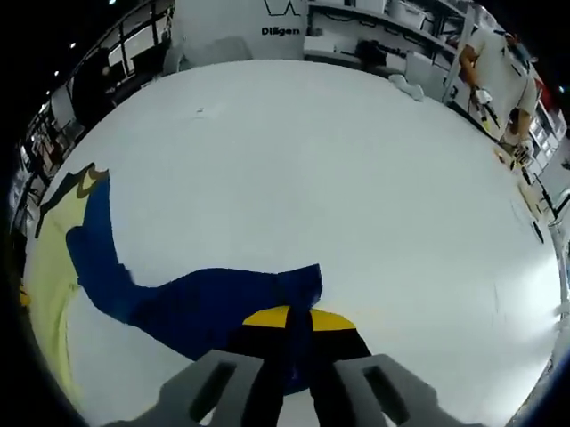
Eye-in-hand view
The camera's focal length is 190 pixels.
in the picture how much farther away the surface at x=199, y=77 is than the surface at x=152, y=133
[m] Answer: About 0.201 metres
Compute the norm of the vector from the blue sleeve located at x=178, y=302 to the surface at x=152, y=133. [m] Answer: About 0.294 metres
the surface at x=247, y=160 further from lens than the blue sleeve located at x=178, y=302
True or false? Answer: True
Can you tell how far the surface at x=221, y=230 is from the camera (m)? Answer: About 0.143 metres
At what distance from the camera does the surface at x=161, y=173 appear (m)? Answer: About 0.175 metres
Need the farther of the surface at x=305, y=94 and the surface at x=252, y=149 from the camera. Answer: The surface at x=305, y=94
How far from the surface at x=305, y=94 is the surface at x=252, y=149 (m)? Answer: About 0.211 metres
